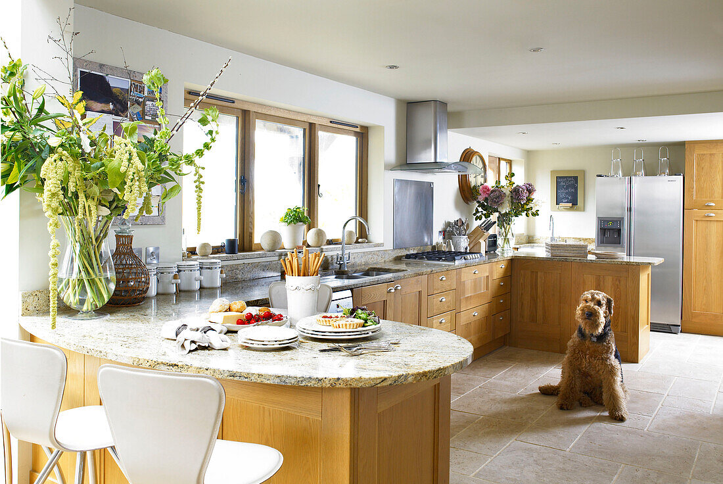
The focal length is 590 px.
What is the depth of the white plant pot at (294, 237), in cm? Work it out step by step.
Edges: (292, 223), (292, 249)
Physical size: about 18.2 cm
Size in the image = 249 - 223 = 26 px
Depth = focal length * physical size / size in the image = 590 * 18.2 / 26 = 413.0 cm
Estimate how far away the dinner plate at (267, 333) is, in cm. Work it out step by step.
Edges: (237, 333), (297, 333)
Physical size: about 18.8 cm
Size in the image = 297 - 237 = 60 px
Depth = focal length * physical size / size in the image = 590 * 18.8 / 60 = 184.9 cm
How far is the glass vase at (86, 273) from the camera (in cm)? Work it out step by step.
Edges: (85, 218), (80, 319)
Physical size: about 38.8 cm
Size in the image = sqrt((85 - 80)^2 + (319 - 218)^2) = 101 px
Depth = focal length * physical size / size in the image = 590 * 38.8 / 101 = 226.7 cm
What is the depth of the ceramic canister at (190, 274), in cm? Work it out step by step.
Edges: (189, 260), (189, 290)
Physical size: about 16.0 cm
Size in the image = 290 - 260 = 30 px
Depth = focal length * physical size / size in the image = 590 * 16.0 / 30 = 314.7 cm
